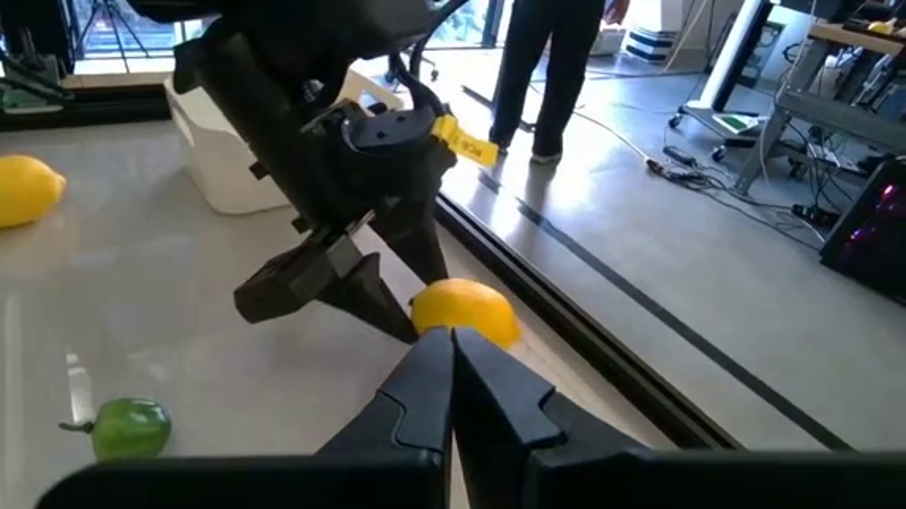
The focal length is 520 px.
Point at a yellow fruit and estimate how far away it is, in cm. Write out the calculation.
Position in the image: (8, 190)
Edges: (0, 156), (14, 225)
Size in pixels = sqrt((14 - 0)^2 + (225 - 156)^2) = 70 px
Physical size ≈ 5.1 cm
Distance = focal length * physical size / size in pixels = 520 * 5.1 / 70 = 37.9 cm
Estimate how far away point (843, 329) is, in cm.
187.3
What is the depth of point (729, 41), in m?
3.528
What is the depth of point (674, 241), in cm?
225.0
